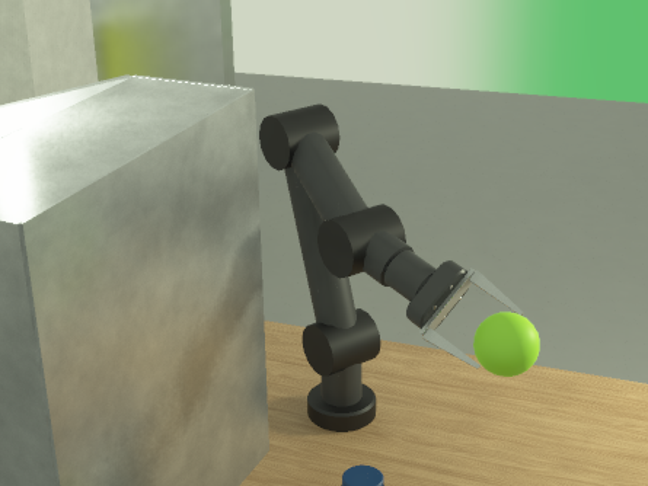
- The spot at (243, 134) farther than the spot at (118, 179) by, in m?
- 0.25 meters more distance.
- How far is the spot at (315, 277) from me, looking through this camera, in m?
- About 1.65 meters.
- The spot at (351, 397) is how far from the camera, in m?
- I'd say 1.70 meters.
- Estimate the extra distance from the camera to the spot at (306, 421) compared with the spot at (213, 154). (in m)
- Something like 0.38 meters.
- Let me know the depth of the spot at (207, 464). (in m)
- Roughly 1.47 meters.
